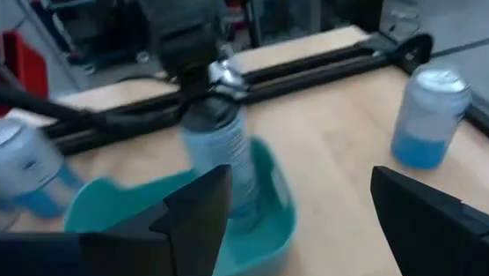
How would the gripper need to translate, in its own coordinates, for its tips to touch the blue tray located at (x=112, y=208)?
[A] left 19.2 centimeters; down 14.0 centimeters; forward 16.5 centimeters
[B] left 19.2 centimeters; up 14.0 centimeters; forward 16.5 centimeters
[C] right 19.2 centimeters; up 14.0 centimeters; forward 16.5 centimeters
[D] right 19.2 centimeters; down 14.0 centimeters; forward 16.5 centimeters
=> [A] left 19.2 centimeters; down 14.0 centimeters; forward 16.5 centimeters
What's the left-right separation from the fingertips to the blue-tabbed can located at (x=436, y=100)?
[A] left 15.3 centimeters
[B] right 15.3 centimeters
=> [B] right 15.3 centimeters
what's the forward distance to the blue-tabbed can located at (x=436, y=100) from the fingertips along the gripper's pointing direction
[A] 4.7 centimeters
[B] 2.4 centimeters
[C] 18.4 centimeters
[D] 9.3 centimeters
=> [C] 18.4 centimeters
